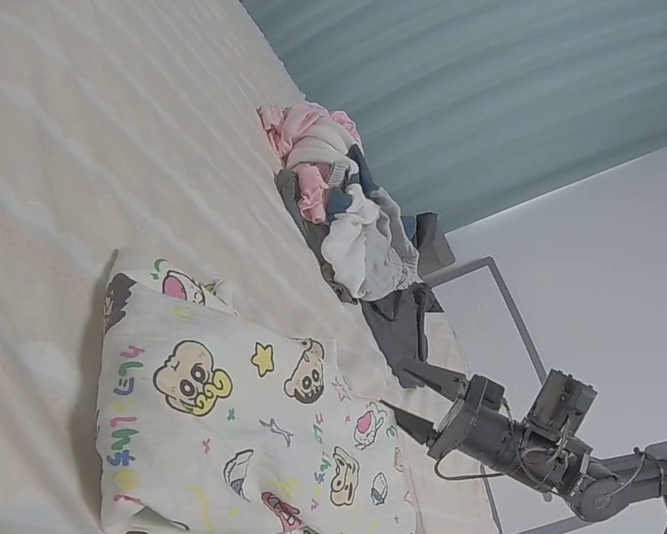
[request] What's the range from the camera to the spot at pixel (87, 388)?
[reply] The depth is 6.7 in.
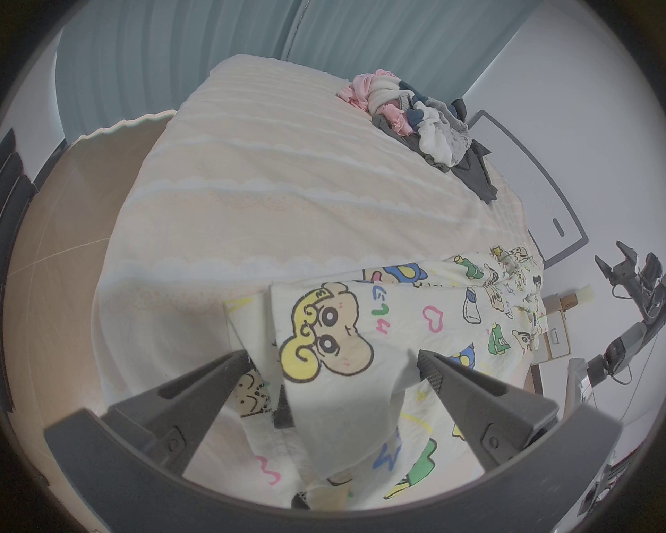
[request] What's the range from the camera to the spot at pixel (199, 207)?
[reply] The depth is 4.4 in.
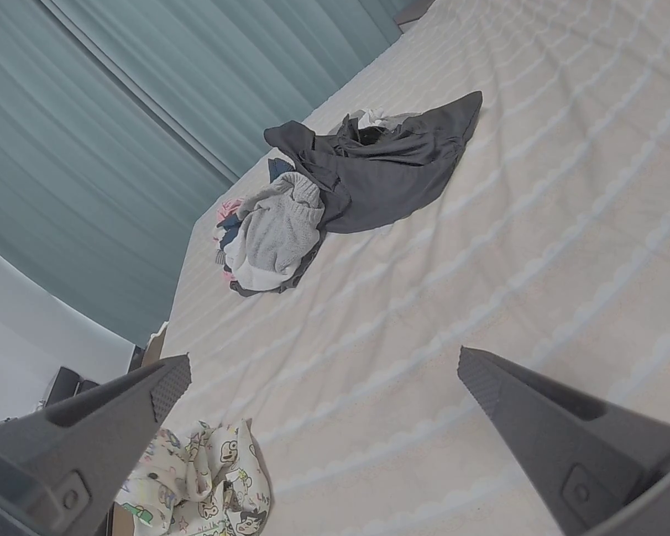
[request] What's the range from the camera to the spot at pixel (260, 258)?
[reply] The depth is 21.6 in.
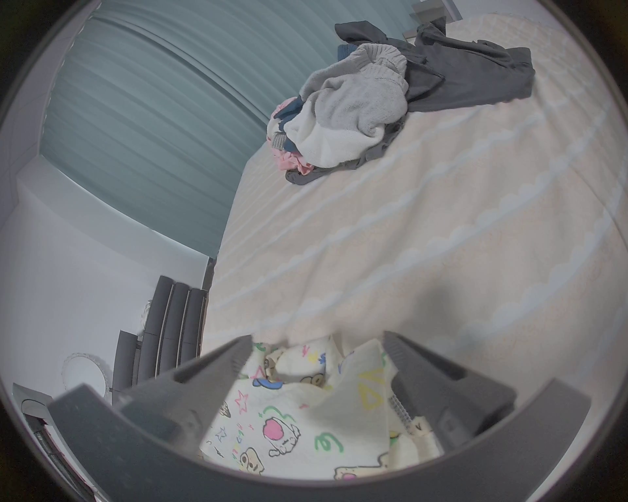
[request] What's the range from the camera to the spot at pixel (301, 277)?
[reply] The depth is 8.9 in.
